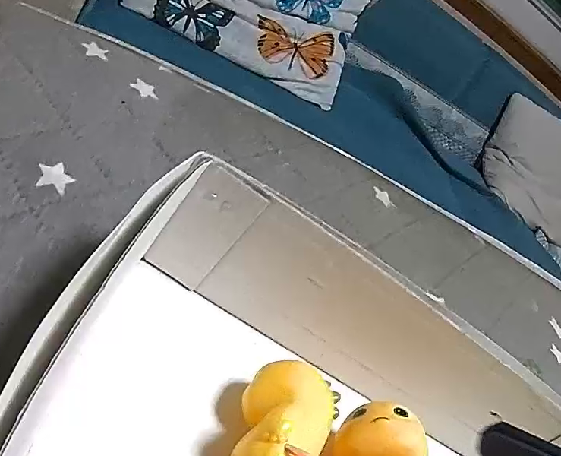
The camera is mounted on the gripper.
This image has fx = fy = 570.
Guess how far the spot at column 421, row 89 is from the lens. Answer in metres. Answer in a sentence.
Measured from the camera, the spot at column 421, row 89 is 1.78 metres away.
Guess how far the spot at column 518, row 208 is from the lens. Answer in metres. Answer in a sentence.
Measured from the camera, the spot at column 518, row 208 is 1.82 metres away.
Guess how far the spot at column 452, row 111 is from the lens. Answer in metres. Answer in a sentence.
Measured from the camera, the spot at column 452, row 111 is 1.83 metres away.
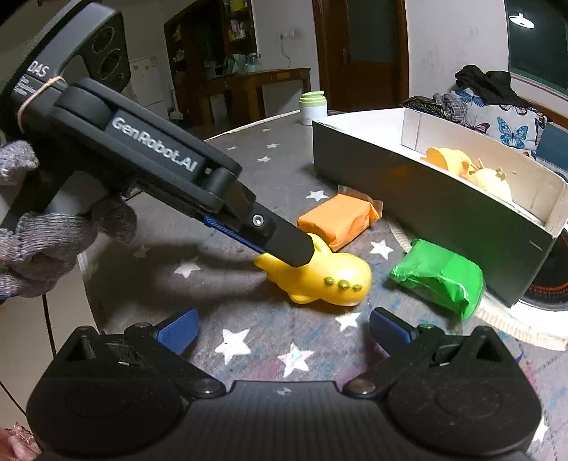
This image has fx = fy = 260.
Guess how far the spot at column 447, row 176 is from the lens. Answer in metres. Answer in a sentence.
Measured from the camera, the spot at column 447, row 176 is 0.16 metres away.
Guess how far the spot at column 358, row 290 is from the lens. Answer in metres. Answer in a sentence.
Measured from the camera, the spot at column 358, row 290 is 0.15 metres away.
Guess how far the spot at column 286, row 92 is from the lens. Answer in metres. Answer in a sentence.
Measured from the camera, the spot at column 286, row 92 is 2.21 metres away.
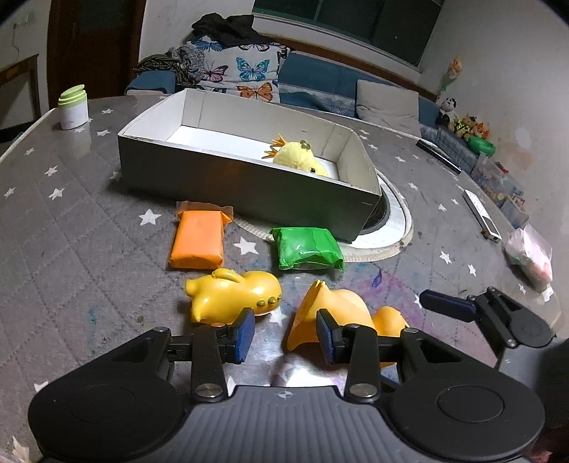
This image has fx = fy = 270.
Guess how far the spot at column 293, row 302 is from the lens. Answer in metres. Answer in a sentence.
Measured from the camera, the spot at column 293, row 302 is 0.22 metres away.
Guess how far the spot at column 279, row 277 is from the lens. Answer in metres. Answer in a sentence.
Measured from the camera, the spot at column 279, row 277 is 0.24 metres away.
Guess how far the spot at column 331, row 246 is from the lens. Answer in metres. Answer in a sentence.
Measured from the camera, the spot at column 331, row 246 is 0.25 metres away.
